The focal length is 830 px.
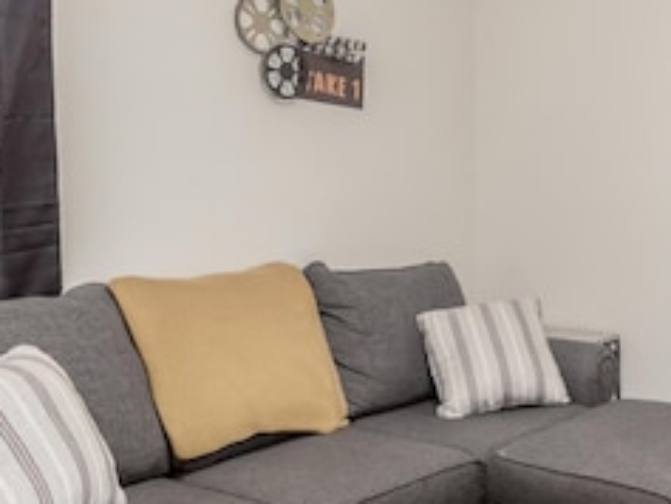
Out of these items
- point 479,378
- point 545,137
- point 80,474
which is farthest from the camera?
point 545,137

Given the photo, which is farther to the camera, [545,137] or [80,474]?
[545,137]

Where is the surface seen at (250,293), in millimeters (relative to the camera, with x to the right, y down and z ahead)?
(-224, 116, 2610)

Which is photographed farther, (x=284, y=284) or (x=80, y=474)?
(x=284, y=284)

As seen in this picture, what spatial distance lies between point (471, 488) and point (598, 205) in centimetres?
153

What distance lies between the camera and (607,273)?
329 cm

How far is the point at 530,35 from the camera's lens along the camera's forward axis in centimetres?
353

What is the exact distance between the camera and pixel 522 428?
246 centimetres

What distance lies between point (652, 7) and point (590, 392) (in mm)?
1536

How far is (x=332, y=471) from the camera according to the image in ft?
7.11

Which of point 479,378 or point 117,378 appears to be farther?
point 479,378

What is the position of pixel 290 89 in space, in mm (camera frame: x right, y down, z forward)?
(-137, -577, 3042)

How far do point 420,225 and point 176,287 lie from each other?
1.34m

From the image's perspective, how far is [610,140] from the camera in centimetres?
325

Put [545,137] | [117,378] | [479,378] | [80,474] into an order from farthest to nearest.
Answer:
[545,137]
[479,378]
[117,378]
[80,474]

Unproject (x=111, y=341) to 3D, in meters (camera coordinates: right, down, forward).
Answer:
(-0.53, 0.22, 2.34)

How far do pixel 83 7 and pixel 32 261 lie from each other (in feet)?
2.42

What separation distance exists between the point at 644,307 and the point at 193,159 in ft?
5.77

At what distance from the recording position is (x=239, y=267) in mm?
2975

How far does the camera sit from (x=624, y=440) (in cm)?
220

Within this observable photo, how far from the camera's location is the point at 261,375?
2.47 metres

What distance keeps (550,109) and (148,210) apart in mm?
1694

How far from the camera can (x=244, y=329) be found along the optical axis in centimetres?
252
